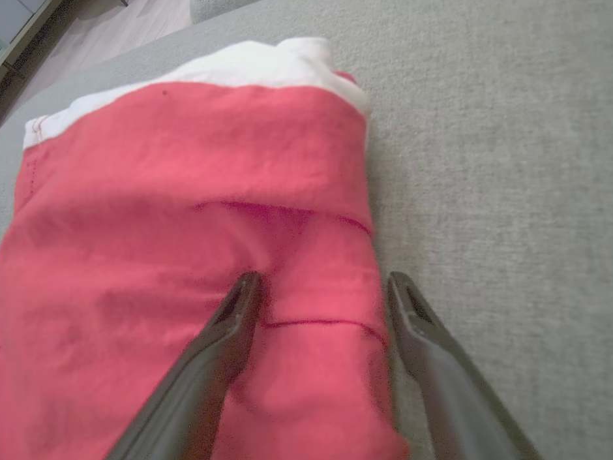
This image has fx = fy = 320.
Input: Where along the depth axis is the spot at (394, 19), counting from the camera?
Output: ~18.0 cm
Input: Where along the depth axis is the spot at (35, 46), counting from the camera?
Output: ~172.0 cm
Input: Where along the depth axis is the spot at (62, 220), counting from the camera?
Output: ~11.7 cm
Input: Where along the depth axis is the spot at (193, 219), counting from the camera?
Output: ~10.9 cm
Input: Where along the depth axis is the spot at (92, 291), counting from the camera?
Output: ~10.7 cm
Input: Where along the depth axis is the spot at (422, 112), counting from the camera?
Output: ~13.9 cm
